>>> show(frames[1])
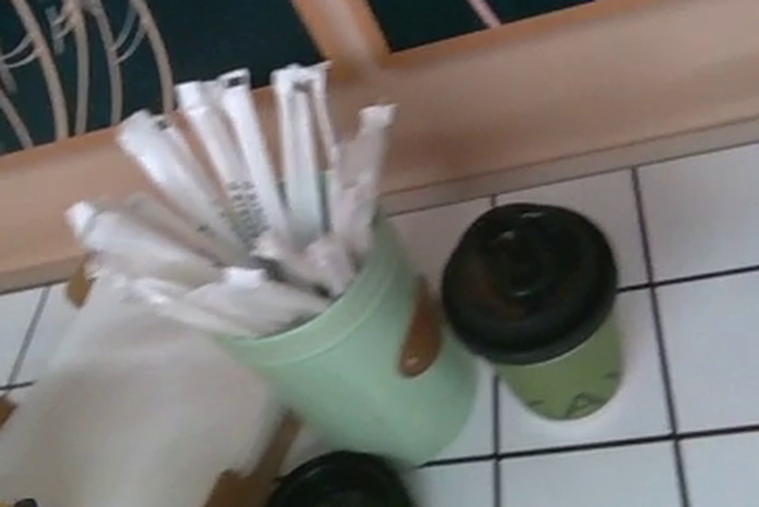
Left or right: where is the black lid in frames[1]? Right
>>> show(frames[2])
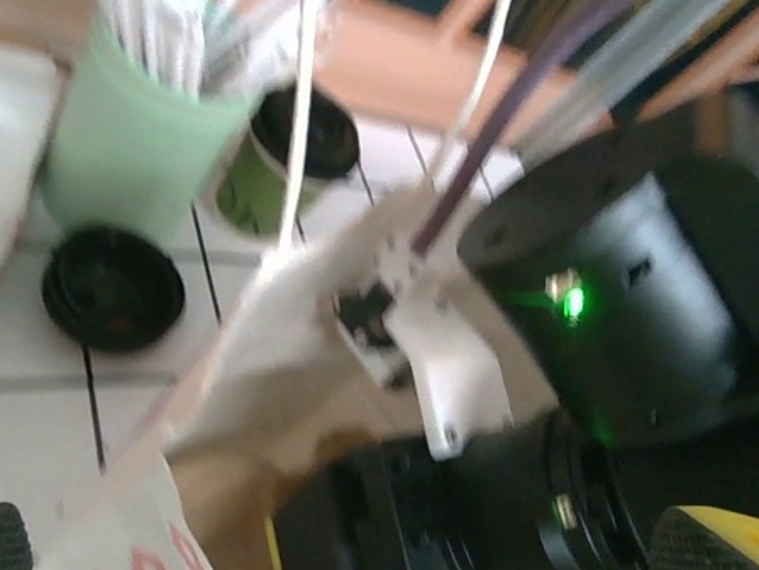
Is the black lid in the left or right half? Left
